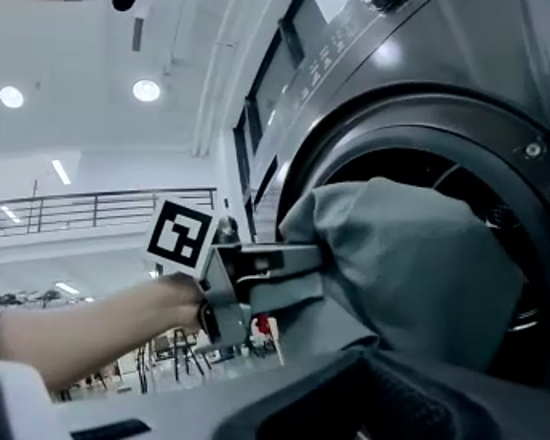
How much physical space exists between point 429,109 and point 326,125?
0.449ft

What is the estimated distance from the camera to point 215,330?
9.75 inches

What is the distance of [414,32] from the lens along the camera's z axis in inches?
6.32

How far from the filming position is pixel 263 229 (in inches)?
19.76

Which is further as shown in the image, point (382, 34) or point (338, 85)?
point (338, 85)

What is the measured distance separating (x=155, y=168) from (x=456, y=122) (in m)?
6.561

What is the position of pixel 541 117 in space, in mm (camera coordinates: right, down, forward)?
(153, -69, 81)

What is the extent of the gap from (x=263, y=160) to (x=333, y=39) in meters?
0.268

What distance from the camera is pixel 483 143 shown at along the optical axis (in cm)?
12.5

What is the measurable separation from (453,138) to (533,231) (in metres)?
0.095

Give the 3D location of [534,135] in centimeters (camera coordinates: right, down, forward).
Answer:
(15.8, -6.0, 9.0)

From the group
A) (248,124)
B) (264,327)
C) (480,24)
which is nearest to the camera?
(480,24)

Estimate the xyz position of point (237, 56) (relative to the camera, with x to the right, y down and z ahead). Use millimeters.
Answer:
(-861, -2975, 4210)

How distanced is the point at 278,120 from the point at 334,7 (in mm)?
2038

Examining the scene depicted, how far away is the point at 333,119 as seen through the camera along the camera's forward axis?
273 mm

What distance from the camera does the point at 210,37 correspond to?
164.31 inches

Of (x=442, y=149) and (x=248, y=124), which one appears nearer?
(x=442, y=149)

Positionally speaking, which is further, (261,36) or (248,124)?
(248,124)

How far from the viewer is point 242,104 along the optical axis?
501.7cm

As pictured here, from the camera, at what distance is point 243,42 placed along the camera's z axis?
390.3cm

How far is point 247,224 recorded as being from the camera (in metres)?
4.771

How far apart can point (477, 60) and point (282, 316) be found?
306mm

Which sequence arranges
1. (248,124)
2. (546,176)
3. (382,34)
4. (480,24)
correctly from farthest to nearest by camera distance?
(248,124) > (382,34) > (480,24) > (546,176)
